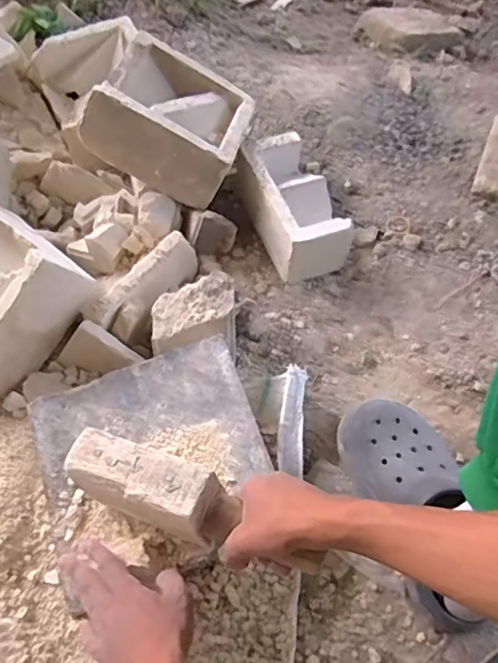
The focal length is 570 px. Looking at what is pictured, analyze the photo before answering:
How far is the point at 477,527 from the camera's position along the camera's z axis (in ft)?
1.249

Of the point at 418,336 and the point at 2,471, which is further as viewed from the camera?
the point at 418,336

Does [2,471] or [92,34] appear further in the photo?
[92,34]

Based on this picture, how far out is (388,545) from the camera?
0.414 meters

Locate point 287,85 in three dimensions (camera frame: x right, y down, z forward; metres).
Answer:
(0.072, -0.446, 1.047)

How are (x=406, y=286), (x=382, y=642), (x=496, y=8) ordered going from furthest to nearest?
1. (x=496, y=8)
2. (x=406, y=286)
3. (x=382, y=642)

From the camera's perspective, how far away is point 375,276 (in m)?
0.858

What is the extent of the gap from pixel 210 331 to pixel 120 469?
0.244 m

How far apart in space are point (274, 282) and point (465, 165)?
1.313ft

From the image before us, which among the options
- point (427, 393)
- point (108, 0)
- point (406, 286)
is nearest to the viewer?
point (427, 393)

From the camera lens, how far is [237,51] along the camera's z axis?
43.71 inches

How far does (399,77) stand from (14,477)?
97.1 cm

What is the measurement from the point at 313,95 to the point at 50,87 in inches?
17.69

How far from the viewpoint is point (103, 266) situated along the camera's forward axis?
81.4 centimetres

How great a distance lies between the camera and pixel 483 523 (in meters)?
0.382

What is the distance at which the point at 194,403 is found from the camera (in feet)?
2.203

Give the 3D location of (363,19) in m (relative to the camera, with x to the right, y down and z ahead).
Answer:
(0.286, -0.771, 1.419)

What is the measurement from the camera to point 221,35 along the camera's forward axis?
1131mm

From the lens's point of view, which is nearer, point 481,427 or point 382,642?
point 481,427

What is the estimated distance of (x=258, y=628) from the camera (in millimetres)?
597

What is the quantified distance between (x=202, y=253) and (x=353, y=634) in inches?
21.38

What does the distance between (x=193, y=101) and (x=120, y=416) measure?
1.513 feet

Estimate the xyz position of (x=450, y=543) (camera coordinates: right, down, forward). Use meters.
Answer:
(0.140, 0.147, 0.384)
